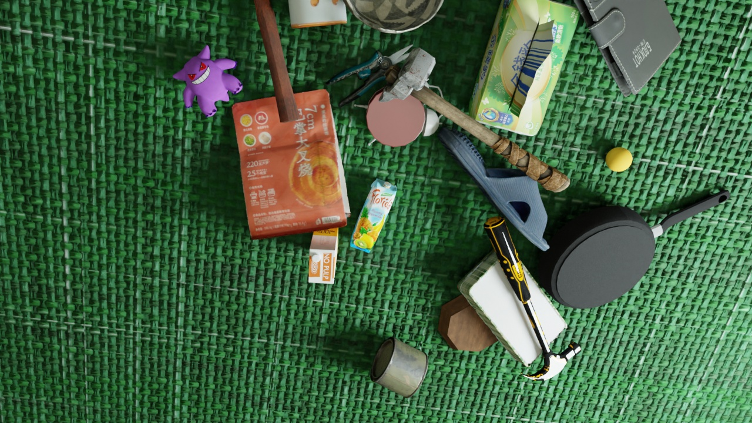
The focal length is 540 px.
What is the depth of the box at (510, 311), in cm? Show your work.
Edges: (473, 268), (541, 354)
True size ≈ 19.7 cm
Apparent size = √((541 - 473)² + (354 - 268)²) = 110 px
Depth = focal length · true size / apparent size = 540 · 19.7 / 110 = 96.7 cm
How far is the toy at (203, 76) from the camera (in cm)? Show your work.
Edges: (185, 106), (235, 61)
True size ≈ 10.4 cm
Apparent size = √((235 - 185)² + (106 - 61)²) = 67 px
Depth = focal length · true size / apparent size = 540 · 10.4 / 67 = 83.8 cm
